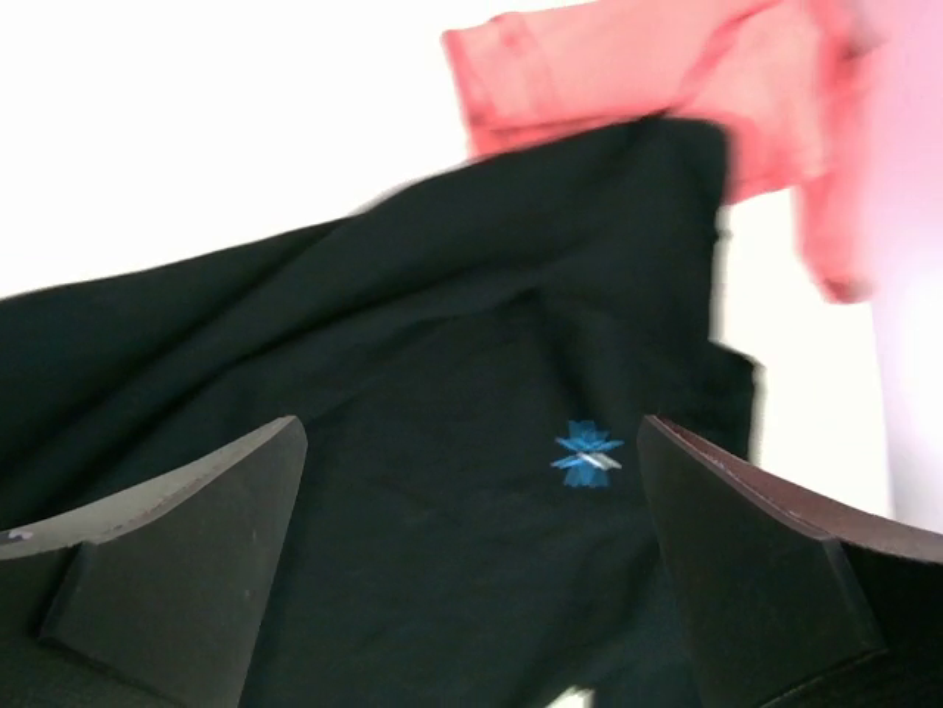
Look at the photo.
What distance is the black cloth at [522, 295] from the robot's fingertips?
10.4 inches.
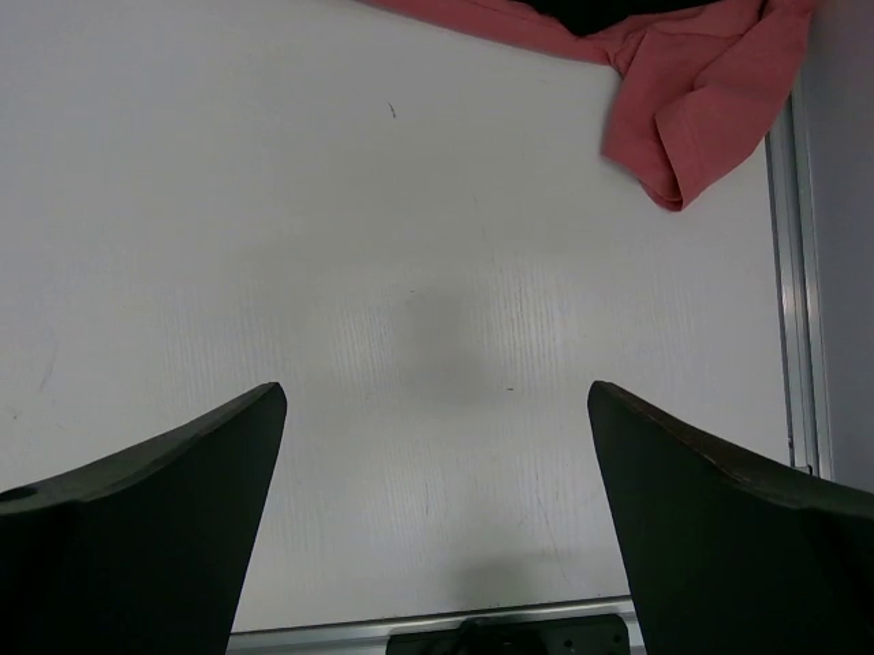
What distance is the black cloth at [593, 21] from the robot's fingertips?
15.1 inches.
